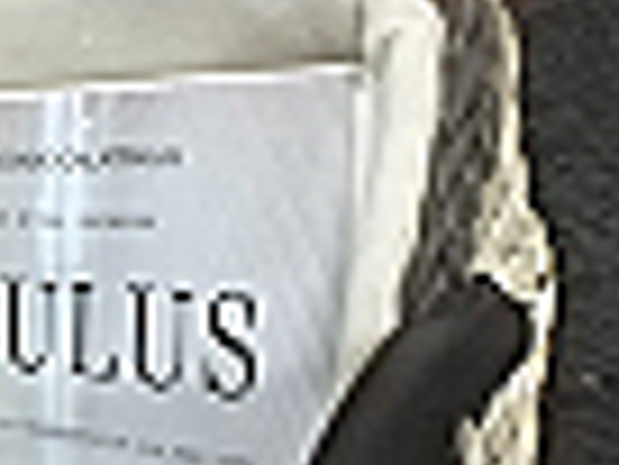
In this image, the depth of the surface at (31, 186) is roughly 22.7 cm.
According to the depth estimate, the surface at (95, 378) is 21.8 cm from the camera.
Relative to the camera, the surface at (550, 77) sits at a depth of 33.7 cm.
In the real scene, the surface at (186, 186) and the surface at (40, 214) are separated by 4.7 cm, point to point.
